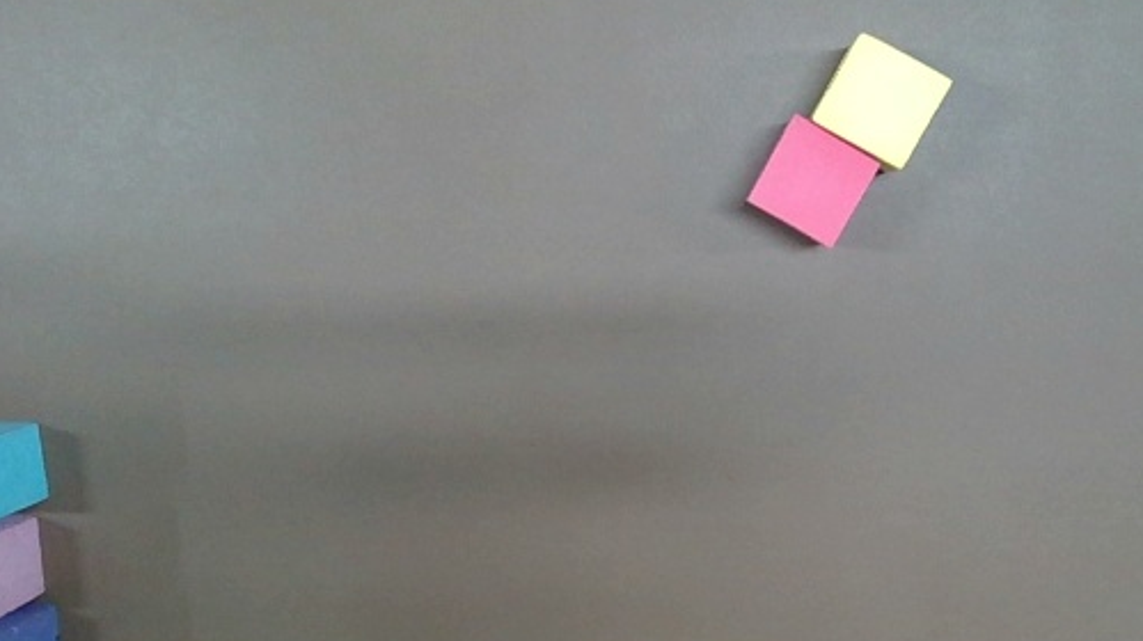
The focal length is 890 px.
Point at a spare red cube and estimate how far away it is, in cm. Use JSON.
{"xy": [814, 181], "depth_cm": 53.6}
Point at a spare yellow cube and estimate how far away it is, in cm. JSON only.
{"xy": [883, 101], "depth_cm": 52.2}
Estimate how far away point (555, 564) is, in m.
0.653
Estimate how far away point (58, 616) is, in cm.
68.4
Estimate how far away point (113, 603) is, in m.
0.679
